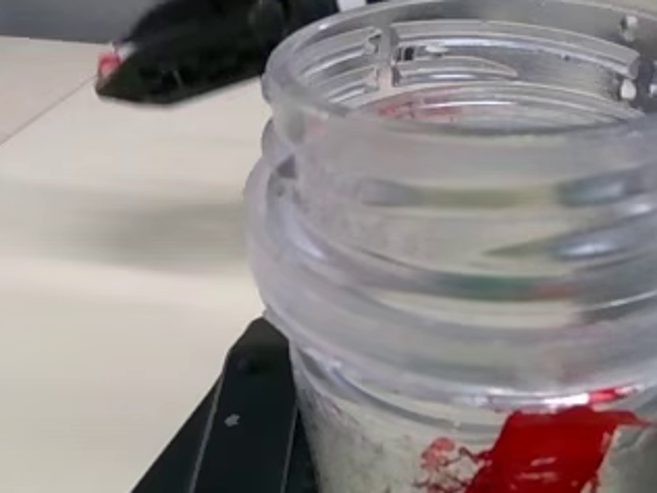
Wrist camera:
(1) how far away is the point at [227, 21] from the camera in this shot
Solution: 33.1 centimetres.
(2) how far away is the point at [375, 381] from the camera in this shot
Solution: 6.0 centimetres.
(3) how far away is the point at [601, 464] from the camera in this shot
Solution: 5.9 centimetres.
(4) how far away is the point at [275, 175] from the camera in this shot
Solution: 6.3 centimetres.
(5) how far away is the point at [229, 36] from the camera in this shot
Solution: 33.3 centimetres.
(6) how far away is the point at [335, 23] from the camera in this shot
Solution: 7.4 centimetres.
